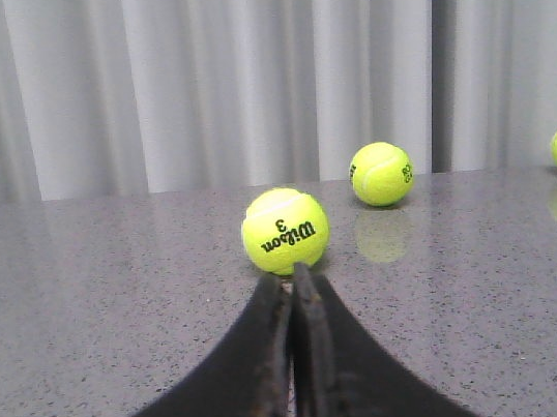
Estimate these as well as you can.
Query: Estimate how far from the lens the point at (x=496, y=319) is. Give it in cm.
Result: 31.8 centimetres.
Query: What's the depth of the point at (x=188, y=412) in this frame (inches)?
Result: 2.6 inches.
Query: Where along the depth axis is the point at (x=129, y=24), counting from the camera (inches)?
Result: 24.2 inches.
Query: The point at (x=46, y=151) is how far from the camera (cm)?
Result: 66.3 centimetres.
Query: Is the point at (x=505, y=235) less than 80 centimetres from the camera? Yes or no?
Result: Yes.
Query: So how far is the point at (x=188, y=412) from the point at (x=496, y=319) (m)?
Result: 0.296 metres.
